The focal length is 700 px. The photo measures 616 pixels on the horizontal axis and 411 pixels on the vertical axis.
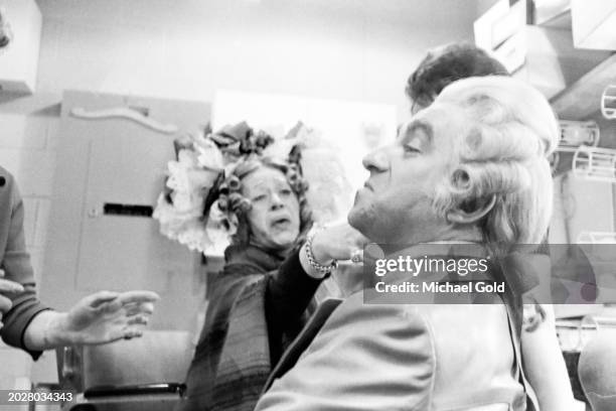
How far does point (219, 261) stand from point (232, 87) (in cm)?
65

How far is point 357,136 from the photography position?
7.80 ft

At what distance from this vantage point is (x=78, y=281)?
7.19ft

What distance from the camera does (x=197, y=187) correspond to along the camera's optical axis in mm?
1497

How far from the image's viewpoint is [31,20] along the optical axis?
7.32ft

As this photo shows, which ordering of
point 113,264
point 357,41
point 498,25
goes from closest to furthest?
point 498,25, point 113,264, point 357,41

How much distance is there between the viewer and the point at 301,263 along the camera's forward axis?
998mm

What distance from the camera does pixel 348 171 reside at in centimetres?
226

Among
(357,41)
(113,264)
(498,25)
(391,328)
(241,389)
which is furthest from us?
(357,41)

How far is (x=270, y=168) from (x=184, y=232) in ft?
0.81

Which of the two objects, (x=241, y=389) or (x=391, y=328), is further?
(x=241, y=389)

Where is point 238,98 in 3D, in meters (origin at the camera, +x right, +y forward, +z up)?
(-0.24, 2.39, 0.36)

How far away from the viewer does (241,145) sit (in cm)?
149

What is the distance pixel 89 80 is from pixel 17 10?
34 cm

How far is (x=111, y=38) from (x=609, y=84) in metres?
1.68

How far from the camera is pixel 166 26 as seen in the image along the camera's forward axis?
2.49m

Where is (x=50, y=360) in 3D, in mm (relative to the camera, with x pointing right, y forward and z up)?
(-724, 1984, -435)

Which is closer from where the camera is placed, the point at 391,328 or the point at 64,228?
the point at 391,328

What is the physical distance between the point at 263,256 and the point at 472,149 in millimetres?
738

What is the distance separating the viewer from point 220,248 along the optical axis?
1680mm

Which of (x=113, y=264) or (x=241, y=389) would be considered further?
(x=113, y=264)

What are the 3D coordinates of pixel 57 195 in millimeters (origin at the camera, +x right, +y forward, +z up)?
(-804, 2266, 31)

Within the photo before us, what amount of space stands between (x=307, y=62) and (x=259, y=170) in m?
1.25
